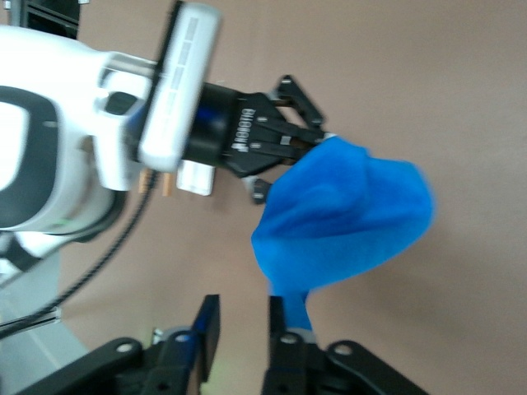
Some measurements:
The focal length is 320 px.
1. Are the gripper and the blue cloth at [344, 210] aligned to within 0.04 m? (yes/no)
No
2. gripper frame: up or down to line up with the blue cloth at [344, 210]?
Up
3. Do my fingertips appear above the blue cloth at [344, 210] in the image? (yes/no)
No
